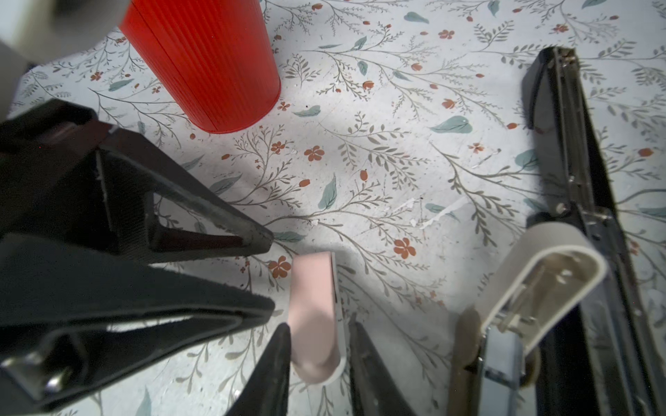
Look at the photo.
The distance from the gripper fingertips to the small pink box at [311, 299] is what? roughly 2 cm
